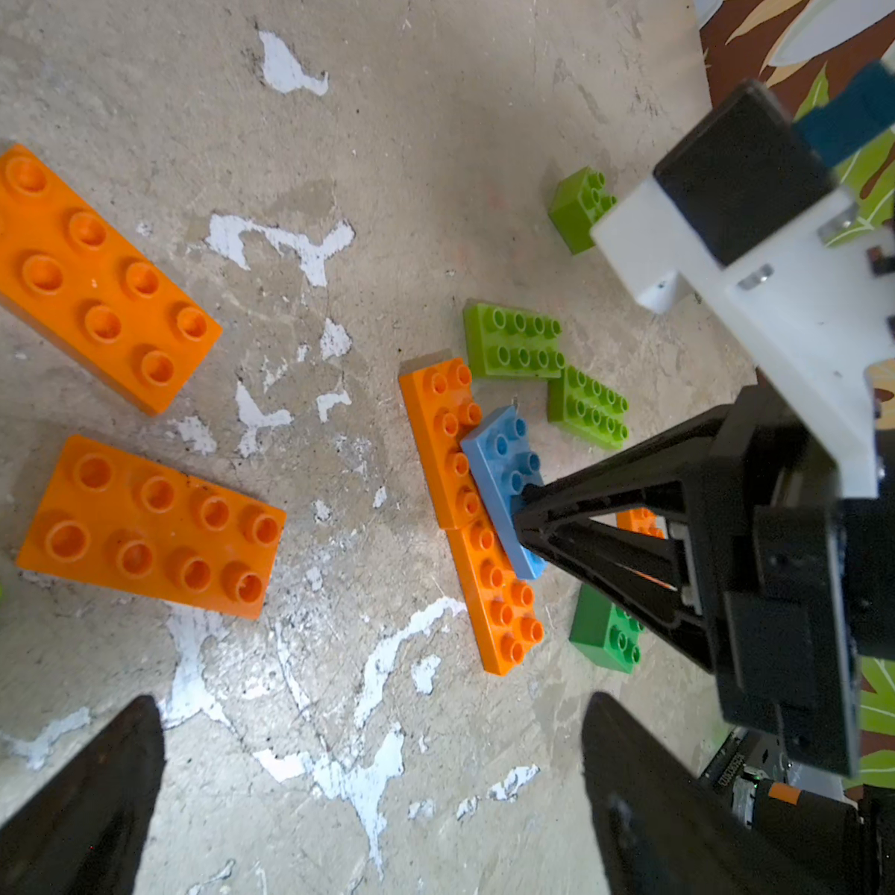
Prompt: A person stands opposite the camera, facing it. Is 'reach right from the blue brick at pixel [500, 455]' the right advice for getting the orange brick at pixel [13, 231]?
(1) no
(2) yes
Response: 2

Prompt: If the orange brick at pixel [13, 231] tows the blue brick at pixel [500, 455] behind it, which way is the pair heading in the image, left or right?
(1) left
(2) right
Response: 1

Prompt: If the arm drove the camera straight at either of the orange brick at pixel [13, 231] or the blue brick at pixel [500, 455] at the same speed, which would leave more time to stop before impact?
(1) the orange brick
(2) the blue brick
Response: 2

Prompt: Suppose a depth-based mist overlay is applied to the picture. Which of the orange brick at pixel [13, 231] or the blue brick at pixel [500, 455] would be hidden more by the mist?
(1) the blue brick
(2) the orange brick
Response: 1

